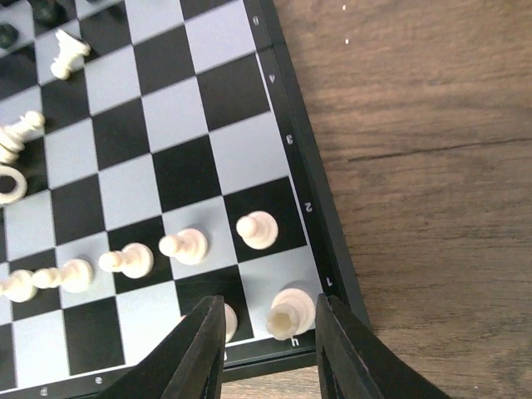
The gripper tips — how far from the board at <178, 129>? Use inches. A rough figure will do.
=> 4 inches
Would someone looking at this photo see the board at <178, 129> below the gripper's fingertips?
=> no
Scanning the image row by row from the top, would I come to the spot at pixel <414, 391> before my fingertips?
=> no
